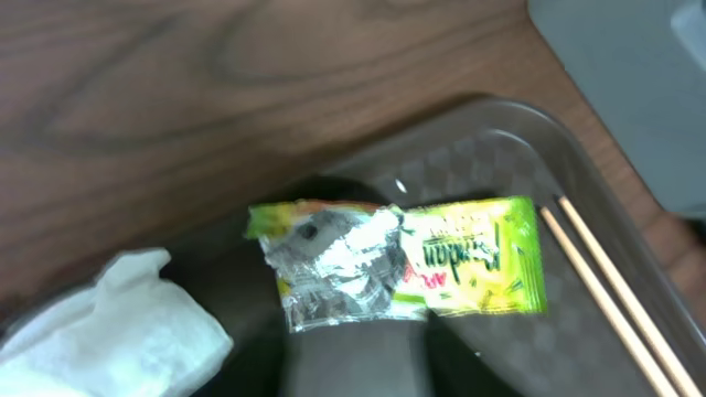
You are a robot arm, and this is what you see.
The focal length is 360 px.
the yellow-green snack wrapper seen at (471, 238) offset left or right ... Right by 6 cm.
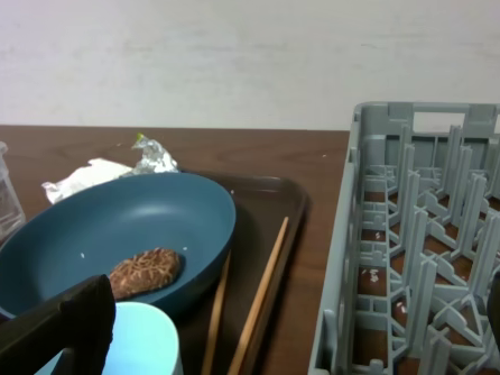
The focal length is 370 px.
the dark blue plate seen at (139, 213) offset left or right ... Left by 18 cm.
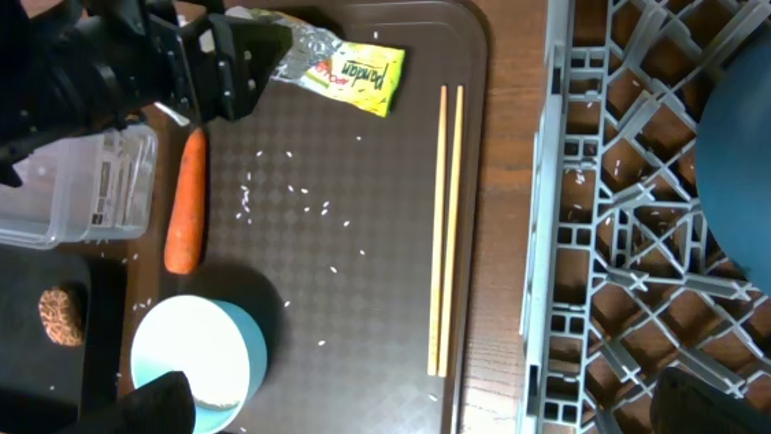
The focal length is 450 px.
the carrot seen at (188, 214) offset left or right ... Left by 22 cm.
